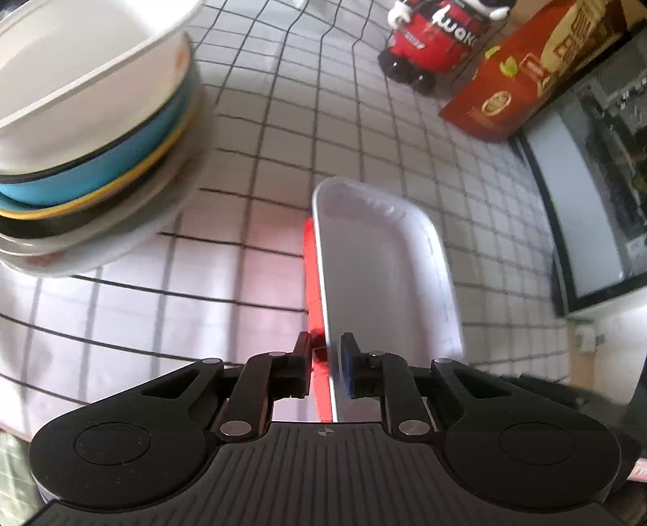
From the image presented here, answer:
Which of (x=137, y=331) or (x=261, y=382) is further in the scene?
(x=137, y=331)

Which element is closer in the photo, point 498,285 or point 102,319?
point 102,319

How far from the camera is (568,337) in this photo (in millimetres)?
330

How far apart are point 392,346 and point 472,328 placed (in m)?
0.112

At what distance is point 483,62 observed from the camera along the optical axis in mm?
271

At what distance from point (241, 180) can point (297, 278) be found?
8.1 cm

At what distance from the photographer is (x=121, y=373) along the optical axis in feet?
0.424

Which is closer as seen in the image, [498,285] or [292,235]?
[292,235]

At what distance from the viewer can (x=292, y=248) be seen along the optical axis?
20.1 cm

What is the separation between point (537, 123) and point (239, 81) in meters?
0.476

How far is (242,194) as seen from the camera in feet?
0.652

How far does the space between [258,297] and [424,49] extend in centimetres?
34.7

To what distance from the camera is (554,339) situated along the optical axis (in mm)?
307

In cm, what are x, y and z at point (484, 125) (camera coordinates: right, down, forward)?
(22.7, -20.1, 34.9)

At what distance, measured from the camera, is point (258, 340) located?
171 mm

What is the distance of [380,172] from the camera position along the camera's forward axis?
0.858ft

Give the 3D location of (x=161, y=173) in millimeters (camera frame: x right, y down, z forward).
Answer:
(-79, -44, 123)

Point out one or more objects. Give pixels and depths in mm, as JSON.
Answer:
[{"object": "white rectangular tray", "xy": [384, 276], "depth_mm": 189}, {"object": "checked tablecloth", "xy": [251, 133], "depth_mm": 216}, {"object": "red box", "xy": [521, 77], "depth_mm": 256}]
